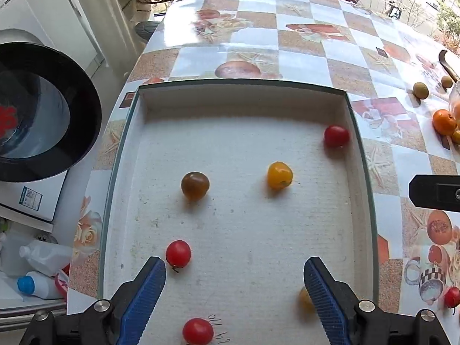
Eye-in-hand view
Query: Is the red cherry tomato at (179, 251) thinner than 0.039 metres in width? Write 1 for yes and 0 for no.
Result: 1
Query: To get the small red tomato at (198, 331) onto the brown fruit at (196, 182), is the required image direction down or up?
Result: up
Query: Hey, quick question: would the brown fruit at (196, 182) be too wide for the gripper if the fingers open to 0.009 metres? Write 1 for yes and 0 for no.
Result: 1
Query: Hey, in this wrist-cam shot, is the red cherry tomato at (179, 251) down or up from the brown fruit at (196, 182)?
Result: down
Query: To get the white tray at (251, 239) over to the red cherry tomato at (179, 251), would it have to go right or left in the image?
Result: left
